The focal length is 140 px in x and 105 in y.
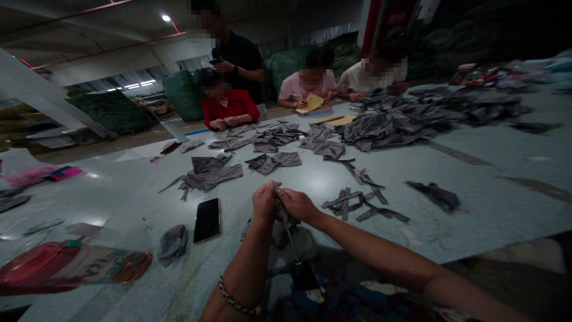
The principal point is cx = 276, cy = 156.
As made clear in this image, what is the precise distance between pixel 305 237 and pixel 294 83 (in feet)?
4.451

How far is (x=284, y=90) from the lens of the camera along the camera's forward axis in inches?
48.35

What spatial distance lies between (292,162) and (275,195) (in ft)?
1.072

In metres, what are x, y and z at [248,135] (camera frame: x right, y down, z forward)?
(-0.199, -0.203, 0.979)

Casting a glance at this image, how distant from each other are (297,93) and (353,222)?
1290 mm

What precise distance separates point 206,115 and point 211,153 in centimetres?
60.6

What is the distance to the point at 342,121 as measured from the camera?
33.74 inches

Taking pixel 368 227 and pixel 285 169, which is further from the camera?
pixel 285 169

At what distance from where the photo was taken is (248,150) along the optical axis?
795mm

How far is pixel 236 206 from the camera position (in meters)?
0.472

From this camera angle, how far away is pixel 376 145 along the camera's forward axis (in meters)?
0.586

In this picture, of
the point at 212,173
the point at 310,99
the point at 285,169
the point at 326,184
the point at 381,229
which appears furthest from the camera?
the point at 310,99

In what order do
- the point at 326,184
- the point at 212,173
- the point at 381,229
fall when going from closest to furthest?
the point at 381,229
the point at 326,184
the point at 212,173

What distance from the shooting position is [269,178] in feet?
1.869

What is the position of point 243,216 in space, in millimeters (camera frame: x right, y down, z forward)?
(-105, 252, 435)

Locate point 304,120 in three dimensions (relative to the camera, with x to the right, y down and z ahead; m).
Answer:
(0.214, -0.356, 1.029)

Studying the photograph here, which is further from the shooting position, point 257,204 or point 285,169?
point 285,169

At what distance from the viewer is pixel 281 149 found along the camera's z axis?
28.85 inches

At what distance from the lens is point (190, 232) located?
0.417 m

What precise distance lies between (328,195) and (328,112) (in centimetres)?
95.0

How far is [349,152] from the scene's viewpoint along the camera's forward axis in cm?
60.9

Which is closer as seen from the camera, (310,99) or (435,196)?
(435,196)

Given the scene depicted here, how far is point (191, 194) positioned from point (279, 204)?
0.443 m
